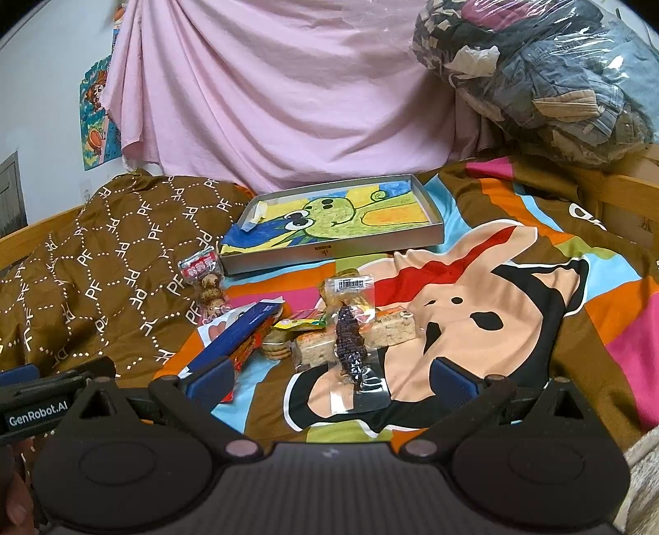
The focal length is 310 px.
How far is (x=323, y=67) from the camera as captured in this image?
23.36 inches

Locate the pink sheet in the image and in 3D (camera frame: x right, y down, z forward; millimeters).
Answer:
(280,91), at (-123, -463, 612)

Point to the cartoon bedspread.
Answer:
(515, 288)

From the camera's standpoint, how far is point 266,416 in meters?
0.252

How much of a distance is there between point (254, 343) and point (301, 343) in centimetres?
6.2

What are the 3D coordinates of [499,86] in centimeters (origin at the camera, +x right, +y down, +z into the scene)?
(29.6, -35.5, 39.6)

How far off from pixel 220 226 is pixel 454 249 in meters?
0.399

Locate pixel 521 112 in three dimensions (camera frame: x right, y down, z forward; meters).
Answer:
(0.332, -0.304, 0.395)

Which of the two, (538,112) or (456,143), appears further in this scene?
(456,143)

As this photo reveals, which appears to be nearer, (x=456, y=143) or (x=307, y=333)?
(x=307, y=333)

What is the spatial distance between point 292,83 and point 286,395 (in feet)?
2.241

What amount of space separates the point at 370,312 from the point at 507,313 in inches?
5.68

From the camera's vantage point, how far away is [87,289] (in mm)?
374

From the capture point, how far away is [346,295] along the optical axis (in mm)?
321

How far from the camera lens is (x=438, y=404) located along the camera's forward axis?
226 millimetres

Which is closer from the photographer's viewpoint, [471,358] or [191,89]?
[471,358]

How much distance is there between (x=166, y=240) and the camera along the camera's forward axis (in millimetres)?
477

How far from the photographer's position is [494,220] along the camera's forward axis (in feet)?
1.310

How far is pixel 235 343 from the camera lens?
0.315 meters
